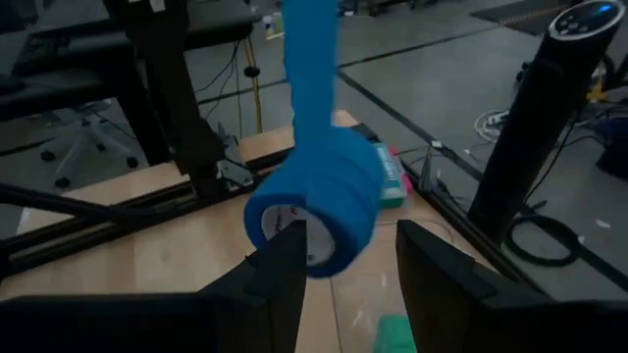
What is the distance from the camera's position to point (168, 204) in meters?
0.606

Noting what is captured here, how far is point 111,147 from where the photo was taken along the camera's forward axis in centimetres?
213.3

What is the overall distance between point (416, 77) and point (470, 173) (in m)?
1.232

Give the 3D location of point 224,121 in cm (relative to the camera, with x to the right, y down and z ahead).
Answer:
(-67.6, -41.9, 232.3)

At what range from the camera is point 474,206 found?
113.2cm

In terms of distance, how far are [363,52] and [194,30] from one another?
2652mm

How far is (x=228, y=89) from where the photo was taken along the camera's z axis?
269.1 cm

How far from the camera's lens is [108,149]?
211.7 cm

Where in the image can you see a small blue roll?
[314, 210]

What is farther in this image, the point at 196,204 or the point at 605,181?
the point at 605,181

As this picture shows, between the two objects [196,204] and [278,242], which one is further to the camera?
[196,204]

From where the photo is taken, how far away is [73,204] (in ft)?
1.663

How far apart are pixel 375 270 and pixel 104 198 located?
56.1cm

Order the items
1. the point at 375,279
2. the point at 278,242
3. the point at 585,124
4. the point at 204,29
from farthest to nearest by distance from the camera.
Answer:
the point at 585,124, the point at 204,29, the point at 375,279, the point at 278,242

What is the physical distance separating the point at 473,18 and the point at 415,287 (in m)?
4.544

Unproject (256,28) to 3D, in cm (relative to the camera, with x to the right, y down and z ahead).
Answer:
(-73.5, -182.9, 387.1)

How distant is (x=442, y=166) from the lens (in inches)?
73.75

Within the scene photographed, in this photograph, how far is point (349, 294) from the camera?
473mm
